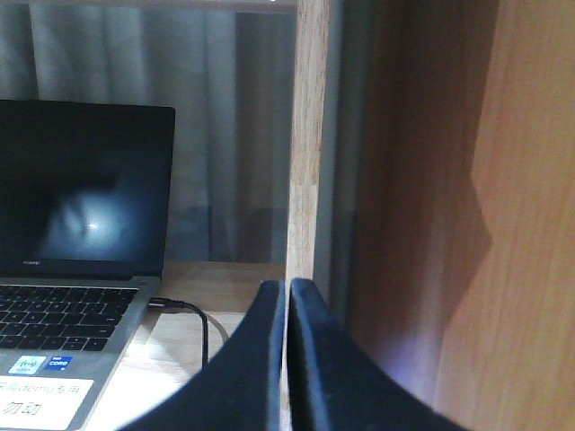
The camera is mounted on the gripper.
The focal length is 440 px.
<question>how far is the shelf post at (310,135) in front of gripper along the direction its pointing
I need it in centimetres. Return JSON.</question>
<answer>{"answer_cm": 15.5}</answer>
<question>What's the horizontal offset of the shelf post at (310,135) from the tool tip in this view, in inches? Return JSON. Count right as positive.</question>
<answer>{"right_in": 0.6}</answer>
